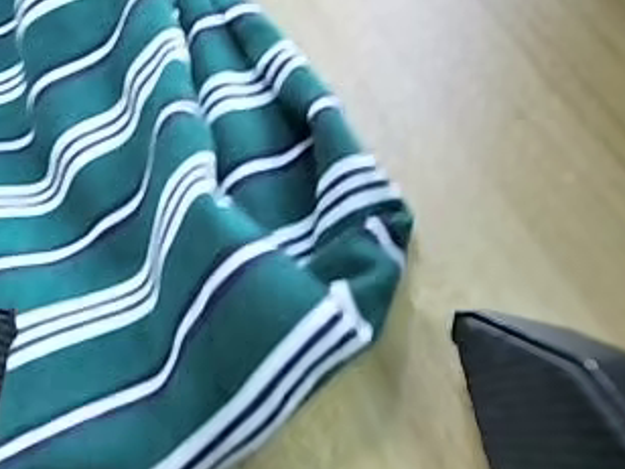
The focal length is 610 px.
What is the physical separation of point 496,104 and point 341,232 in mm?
38

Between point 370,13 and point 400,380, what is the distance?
0.077 metres

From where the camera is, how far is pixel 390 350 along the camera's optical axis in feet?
0.344

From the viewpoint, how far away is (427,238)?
111 millimetres

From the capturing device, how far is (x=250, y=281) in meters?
0.099

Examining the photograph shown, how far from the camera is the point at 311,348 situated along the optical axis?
96mm

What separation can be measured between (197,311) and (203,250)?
1.0cm

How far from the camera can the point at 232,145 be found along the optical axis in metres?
0.122

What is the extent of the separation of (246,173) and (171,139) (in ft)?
0.053

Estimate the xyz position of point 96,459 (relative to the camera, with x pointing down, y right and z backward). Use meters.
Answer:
(0.038, -0.036, -0.097)

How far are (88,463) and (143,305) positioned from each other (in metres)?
0.028

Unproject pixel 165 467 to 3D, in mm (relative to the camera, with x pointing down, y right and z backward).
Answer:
(38, -24, -97)

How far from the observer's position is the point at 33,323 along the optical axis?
10.7 centimetres

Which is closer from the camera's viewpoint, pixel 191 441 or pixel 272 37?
pixel 191 441

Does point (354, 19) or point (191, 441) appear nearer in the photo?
point (191, 441)

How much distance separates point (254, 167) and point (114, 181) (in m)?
0.029

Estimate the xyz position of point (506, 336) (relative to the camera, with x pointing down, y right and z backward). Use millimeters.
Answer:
(13, 24, -83)

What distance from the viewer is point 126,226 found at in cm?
11.5

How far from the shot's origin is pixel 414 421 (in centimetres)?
10.0

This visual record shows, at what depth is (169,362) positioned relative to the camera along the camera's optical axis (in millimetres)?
102
